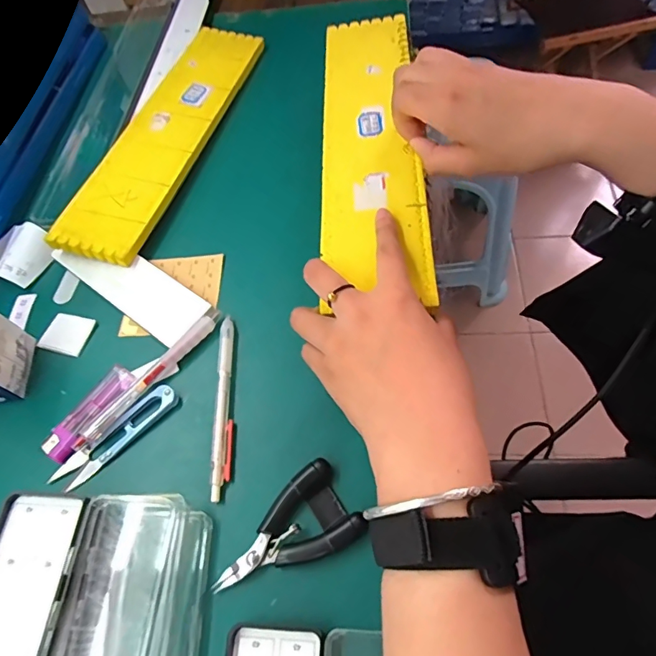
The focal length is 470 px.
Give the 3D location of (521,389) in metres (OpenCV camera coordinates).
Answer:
(0.476, 0.151, 1.154)

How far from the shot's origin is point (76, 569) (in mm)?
280

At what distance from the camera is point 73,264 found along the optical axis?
0.426 m

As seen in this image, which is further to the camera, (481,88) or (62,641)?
(481,88)

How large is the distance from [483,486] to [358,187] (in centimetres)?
25.1

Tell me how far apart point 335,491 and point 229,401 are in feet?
0.335

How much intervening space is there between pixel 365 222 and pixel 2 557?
0.322m

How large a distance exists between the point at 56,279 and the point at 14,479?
0.176m

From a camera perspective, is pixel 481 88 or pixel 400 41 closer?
pixel 481 88

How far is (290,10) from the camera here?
24.64 inches

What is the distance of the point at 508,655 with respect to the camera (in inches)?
7.41

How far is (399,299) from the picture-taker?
283mm

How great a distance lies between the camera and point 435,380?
0.252 meters

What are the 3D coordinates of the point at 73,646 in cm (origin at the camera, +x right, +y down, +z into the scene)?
(-14.6, 18.2, 26.8)

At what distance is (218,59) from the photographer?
54.7 cm

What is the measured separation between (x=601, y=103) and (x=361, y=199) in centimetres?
16.7

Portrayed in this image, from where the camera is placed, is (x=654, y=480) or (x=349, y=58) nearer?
(x=654, y=480)

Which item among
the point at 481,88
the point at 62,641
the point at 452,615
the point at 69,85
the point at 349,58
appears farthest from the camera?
the point at 69,85

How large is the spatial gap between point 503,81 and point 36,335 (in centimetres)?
41.3

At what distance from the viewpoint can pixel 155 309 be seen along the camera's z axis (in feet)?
1.285

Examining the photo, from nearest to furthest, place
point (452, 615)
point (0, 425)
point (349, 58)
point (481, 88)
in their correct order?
1. point (452, 615)
2. point (481, 88)
3. point (0, 425)
4. point (349, 58)

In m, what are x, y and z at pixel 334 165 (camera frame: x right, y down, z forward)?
(0.005, -0.135, 0.392)

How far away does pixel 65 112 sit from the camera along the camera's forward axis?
1.870 ft
